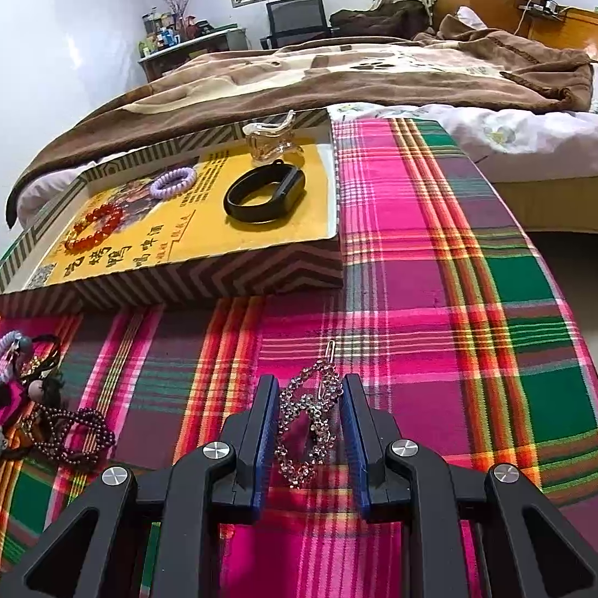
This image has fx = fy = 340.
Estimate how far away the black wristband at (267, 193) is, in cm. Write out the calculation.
True size ≈ 6.4 cm
Opposite edges: (225, 210), (305, 178)
Apparent size = √((305 − 225)² + (210 − 178)²) = 86 px
Distance = focal length × true size ÷ apparent size = 340 × 6.4 ÷ 86 = 25.3 cm
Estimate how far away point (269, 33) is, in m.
2.008
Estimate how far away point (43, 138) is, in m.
1.160
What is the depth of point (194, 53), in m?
1.945
